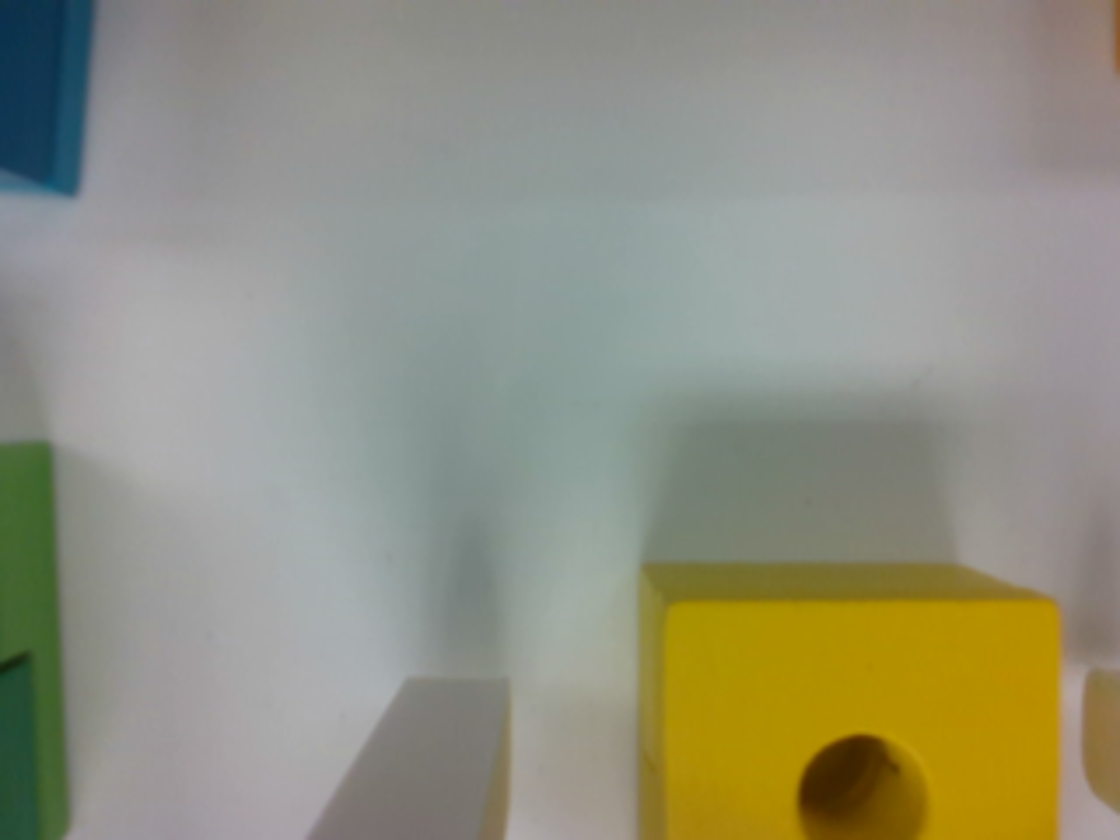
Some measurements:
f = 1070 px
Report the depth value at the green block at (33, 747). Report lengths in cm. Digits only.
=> 15.1
